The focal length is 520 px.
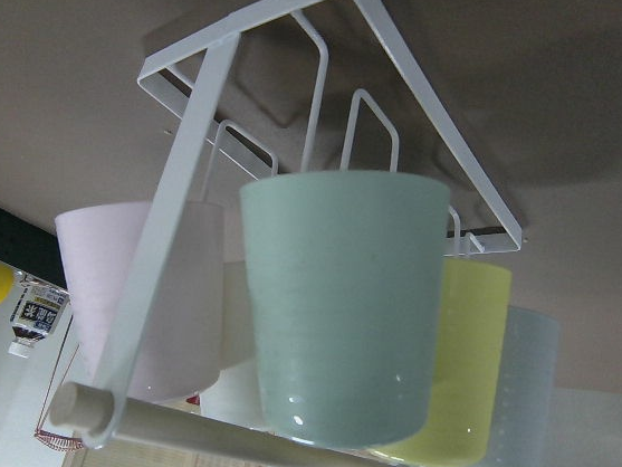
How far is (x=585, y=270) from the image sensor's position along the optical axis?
38.5 centimetres

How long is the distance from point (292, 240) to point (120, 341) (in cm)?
6.9

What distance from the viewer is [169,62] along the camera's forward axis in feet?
0.814

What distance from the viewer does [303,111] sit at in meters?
0.284

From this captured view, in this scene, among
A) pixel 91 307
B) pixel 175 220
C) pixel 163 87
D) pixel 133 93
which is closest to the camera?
pixel 175 220

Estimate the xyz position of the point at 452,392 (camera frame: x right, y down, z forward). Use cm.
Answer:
(5.6, 6.3, 20.5)

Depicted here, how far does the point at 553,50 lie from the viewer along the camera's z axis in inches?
8.39

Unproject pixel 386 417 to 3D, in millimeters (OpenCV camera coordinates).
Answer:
(23, 56, 156)

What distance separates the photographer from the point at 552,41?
0.687 feet

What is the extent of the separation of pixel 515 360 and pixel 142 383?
175mm

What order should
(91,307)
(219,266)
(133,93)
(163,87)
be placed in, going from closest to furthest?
(91,307)
(219,266)
(163,87)
(133,93)

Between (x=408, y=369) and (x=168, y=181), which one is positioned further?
(x=168, y=181)

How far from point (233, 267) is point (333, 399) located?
12.3 cm

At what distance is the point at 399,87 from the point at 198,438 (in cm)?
17.9

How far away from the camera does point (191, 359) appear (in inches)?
8.59

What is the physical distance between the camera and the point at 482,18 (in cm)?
20.6

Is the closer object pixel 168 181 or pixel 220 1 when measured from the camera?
pixel 168 181

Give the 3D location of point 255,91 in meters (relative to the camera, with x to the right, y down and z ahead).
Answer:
(-0.030, -0.075, 0.276)

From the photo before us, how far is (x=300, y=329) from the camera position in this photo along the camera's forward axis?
0.157 metres

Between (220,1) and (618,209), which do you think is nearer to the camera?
(220,1)

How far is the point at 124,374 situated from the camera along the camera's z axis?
165mm

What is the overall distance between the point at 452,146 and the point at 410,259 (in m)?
0.121

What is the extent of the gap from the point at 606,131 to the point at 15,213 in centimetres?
53.0
